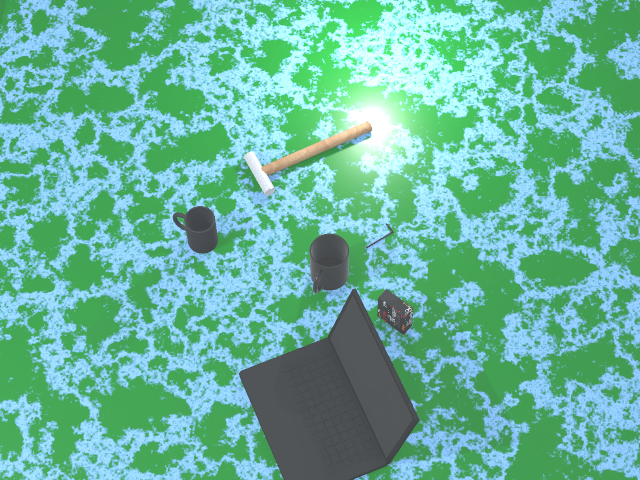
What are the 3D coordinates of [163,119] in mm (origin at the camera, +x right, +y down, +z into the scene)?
(-366, -282, 3410)

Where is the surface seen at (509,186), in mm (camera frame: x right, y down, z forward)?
(431, -122, 3313)

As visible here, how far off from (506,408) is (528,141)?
671mm

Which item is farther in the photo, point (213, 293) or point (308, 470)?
point (213, 293)

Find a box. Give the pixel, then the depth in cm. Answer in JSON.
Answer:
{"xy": [395, 311], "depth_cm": 307.0}

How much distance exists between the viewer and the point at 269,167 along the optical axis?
3313mm

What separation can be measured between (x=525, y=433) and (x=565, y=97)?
856 mm

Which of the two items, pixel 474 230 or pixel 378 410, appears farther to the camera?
pixel 474 230

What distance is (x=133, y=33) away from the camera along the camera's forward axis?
11.588ft

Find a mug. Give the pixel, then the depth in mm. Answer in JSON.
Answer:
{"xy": [329, 262], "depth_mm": 3217}

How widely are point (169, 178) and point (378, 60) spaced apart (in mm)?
585

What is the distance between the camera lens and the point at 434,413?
119.90 inches

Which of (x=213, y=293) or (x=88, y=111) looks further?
(x=88, y=111)

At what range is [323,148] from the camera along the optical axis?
334.3cm

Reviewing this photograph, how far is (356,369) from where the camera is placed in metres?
3.023

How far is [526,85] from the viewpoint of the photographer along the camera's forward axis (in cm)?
344.8

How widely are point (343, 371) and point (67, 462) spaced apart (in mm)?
603

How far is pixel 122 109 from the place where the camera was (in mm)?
3424

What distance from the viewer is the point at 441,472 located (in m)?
2.982
